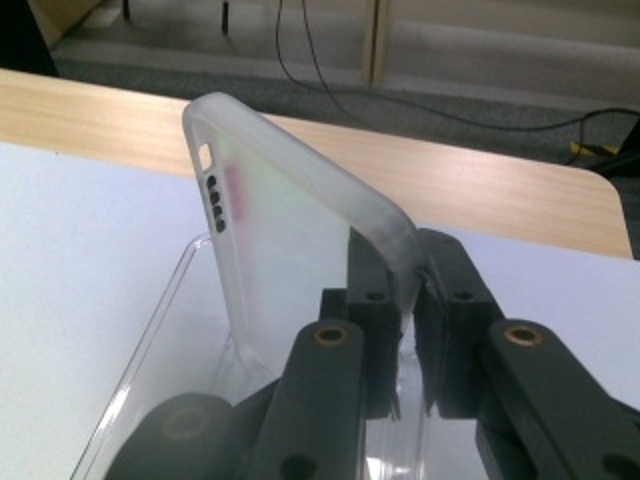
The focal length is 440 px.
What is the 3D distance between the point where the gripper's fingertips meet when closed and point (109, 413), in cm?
17.2

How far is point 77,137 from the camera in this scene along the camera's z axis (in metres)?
0.364

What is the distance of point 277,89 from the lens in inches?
60.12

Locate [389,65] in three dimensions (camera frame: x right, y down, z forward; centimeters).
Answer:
(25.9, -65.1, 159.5)

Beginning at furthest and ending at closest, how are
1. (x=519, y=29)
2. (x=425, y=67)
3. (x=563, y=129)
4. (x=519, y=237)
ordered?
(x=425, y=67), (x=563, y=129), (x=519, y=29), (x=519, y=237)

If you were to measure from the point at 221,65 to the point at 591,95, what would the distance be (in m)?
1.348

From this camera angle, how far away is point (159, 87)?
1549 mm

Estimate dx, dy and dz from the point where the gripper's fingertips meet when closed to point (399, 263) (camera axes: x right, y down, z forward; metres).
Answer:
(-0.005, -0.002, -0.034)

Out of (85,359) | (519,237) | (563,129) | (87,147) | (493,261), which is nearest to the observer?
(85,359)

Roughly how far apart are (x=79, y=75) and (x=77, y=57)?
0.118 metres

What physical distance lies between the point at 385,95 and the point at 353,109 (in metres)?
0.136

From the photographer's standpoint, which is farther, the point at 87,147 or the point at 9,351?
the point at 87,147

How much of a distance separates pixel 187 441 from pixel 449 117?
1516 millimetres

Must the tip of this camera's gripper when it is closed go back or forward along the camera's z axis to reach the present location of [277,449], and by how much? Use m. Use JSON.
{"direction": "back", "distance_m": 0.067}

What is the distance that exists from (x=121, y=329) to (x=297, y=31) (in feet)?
5.641

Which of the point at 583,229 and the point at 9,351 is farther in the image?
the point at 583,229

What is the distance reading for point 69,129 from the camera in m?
0.370

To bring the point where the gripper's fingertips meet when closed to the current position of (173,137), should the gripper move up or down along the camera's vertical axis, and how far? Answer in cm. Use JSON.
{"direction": "up", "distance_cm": 8.9}

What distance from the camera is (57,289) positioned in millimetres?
254

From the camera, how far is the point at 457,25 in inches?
49.41

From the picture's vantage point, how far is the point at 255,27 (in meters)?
1.756

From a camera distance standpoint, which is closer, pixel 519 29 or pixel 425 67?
pixel 519 29

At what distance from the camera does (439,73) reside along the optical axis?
1564 mm

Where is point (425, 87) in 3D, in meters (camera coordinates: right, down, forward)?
(0.376, -0.547, 1.520)

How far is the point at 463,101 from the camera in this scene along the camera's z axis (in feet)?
4.822

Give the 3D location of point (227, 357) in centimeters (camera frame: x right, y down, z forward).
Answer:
(-4.7, 6.0, 22.7)

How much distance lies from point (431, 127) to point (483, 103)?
237 mm
